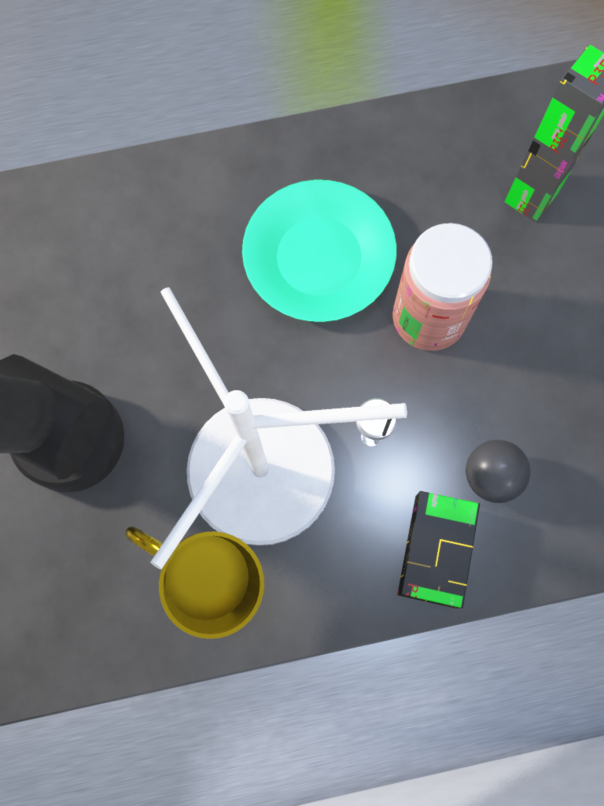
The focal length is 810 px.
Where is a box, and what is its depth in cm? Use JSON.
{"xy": [439, 549], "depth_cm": 70.6}
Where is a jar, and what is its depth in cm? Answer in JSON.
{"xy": [441, 286], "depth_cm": 66.1}
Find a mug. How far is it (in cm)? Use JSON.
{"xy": [207, 582], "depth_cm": 65.8}
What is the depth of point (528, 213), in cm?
81.7
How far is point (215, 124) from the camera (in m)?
1.687
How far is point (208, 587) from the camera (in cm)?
65.8
